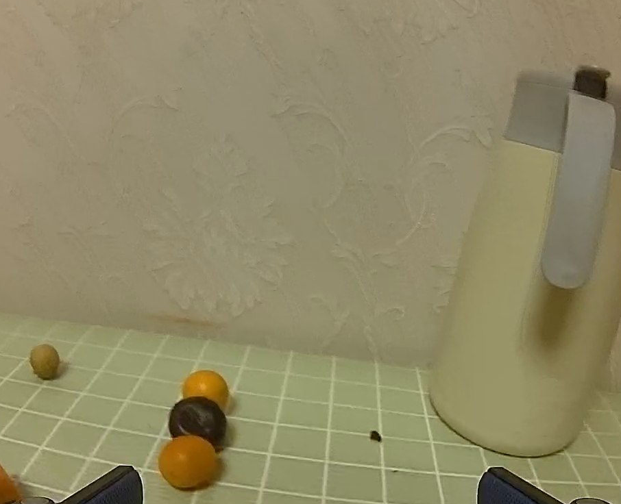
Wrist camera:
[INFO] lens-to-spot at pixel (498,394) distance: 32.5 cm
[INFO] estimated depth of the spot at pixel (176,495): 26.9 cm
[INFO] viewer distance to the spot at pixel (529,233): 29.9 cm
